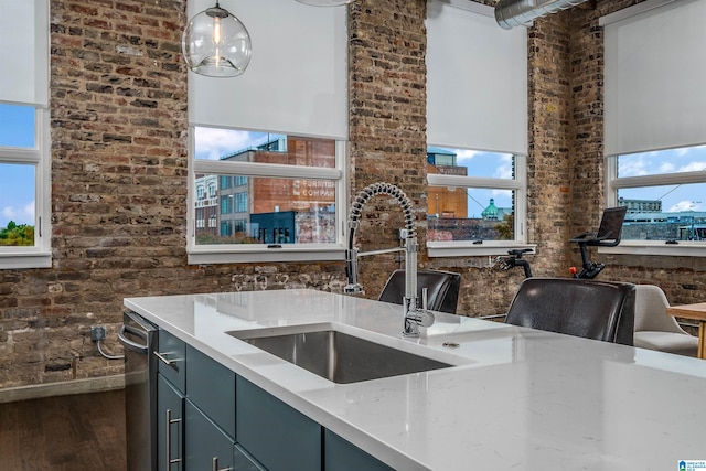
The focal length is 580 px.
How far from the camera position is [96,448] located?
10.5ft

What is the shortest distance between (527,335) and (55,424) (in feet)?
10.2

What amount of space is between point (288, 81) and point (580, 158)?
363 centimetres

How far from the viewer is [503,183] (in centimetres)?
641

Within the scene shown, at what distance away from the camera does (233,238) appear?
192 inches

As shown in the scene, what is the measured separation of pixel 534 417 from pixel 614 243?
4.84m

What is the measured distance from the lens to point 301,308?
2367 millimetres

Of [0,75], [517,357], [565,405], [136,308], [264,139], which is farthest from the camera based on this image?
[264,139]

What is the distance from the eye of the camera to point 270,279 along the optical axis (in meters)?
4.93

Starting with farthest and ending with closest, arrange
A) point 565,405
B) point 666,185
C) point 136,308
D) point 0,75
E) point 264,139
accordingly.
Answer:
point 666,185 > point 264,139 > point 0,75 > point 136,308 > point 565,405

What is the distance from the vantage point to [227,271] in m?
4.73

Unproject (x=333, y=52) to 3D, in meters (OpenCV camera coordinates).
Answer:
(-0.17, -1.65, 5.28)

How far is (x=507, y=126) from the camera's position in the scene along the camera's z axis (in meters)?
6.39

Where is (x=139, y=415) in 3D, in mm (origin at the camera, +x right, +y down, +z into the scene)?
(-867, 731, 2375)

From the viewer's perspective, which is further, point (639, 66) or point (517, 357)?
point (639, 66)

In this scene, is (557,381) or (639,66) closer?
(557,381)

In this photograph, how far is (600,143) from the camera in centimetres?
650

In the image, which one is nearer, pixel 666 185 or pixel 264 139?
pixel 264 139

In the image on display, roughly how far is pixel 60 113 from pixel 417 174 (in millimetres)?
3143

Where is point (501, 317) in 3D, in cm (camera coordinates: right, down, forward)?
(159, 87, 625)

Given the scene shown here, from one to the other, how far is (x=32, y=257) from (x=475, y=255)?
159 inches

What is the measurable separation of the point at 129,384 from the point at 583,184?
222 inches

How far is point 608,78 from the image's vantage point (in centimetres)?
647
